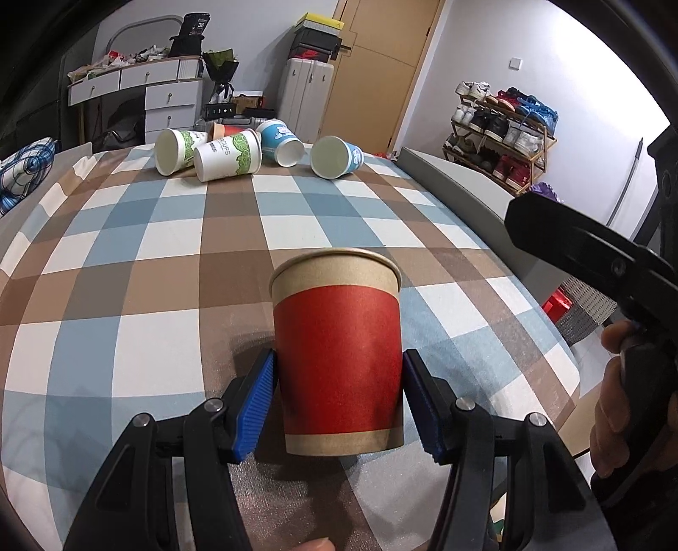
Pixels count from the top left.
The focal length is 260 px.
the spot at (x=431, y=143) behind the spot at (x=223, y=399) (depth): 1.817 meters
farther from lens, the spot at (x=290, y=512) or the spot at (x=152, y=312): the spot at (x=152, y=312)
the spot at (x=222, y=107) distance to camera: 1.023 meters
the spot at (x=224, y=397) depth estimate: 0.082 meters
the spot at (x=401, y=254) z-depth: 0.283 meters
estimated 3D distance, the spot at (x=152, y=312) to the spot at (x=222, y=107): 1.399 meters
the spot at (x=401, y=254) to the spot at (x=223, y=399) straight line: 0.244 meters
